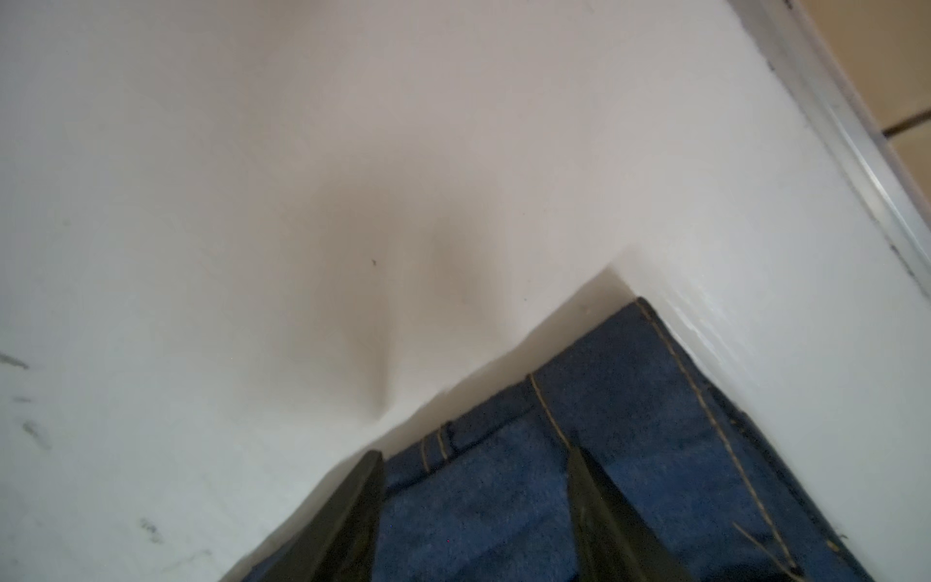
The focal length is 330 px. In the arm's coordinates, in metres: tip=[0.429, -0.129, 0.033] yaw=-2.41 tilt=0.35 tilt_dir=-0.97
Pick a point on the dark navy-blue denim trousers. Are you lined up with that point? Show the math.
Dark navy-blue denim trousers: pixel (622, 396)
Where the gripper would land: (470, 453)
Error right in the picture ~ 0.045 m
Error up in the picture ~ 0.019 m
Picture right, in the arm's axes = (cos(yaw), sin(yaw)) = (cos(-2.41), sin(-2.41)) = (-0.744, -0.668)
Picture up, in the arm's axes = (-sin(yaw), cos(yaw)) = (0.668, -0.744)
Move = error right * picture right + error up * picture up = 0.045 * (-0.744, -0.668) + 0.019 * (0.668, -0.744) = (-0.021, -0.044) m
New position = tip + move = (0.429, -0.129) + (-0.021, -0.044) = (0.408, -0.173) m
Length of the move = sqrt((-0.021)**2 + (-0.044)**2) = 0.049 m
Lined up (within 0.02 m)? 0.049 >= 0.02, so no
